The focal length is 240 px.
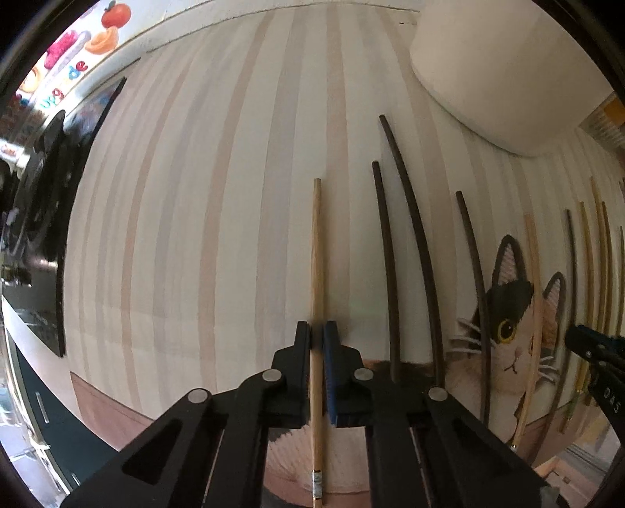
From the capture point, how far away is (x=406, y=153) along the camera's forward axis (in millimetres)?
136

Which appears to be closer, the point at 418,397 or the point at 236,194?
the point at 418,397

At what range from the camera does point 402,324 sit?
0.124 meters

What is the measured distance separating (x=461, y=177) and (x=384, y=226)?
0.070 metres

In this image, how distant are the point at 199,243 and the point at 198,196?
1.33 inches

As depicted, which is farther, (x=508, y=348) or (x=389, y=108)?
(x=389, y=108)

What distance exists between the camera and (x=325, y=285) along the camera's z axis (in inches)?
5.13

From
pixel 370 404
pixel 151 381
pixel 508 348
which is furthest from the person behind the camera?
pixel 151 381

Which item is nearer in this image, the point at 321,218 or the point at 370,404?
the point at 370,404

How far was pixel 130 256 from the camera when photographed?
0.479ft

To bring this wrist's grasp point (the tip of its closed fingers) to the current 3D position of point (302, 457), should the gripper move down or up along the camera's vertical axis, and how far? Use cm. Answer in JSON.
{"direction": "down", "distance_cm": 8.8}

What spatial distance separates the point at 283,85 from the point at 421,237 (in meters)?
0.157

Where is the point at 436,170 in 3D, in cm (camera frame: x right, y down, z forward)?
(7.9, -6.1, 13.3)

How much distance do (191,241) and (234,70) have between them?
0.171 m

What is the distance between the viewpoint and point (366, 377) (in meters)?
0.075

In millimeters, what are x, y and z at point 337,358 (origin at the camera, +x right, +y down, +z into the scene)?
(9, 36, 88)

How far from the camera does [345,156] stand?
139 mm

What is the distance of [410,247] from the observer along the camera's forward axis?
129 mm

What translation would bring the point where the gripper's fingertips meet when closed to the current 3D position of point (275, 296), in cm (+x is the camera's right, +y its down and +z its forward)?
(-2.2, -1.7, 0.1)

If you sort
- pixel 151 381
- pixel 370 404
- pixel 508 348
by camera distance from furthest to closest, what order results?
pixel 151 381 > pixel 508 348 > pixel 370 404

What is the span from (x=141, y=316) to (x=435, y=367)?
199mm

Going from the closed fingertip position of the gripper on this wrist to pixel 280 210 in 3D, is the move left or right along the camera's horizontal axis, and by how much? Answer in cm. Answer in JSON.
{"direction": "left", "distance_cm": 2.0}

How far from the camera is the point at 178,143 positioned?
0.506 feet

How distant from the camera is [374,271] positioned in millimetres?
129

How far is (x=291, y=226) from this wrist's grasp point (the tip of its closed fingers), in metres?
0.059

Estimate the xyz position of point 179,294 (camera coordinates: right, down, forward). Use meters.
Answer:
(-0.088, 0.019, 0.138)

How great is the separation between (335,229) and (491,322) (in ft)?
0.374
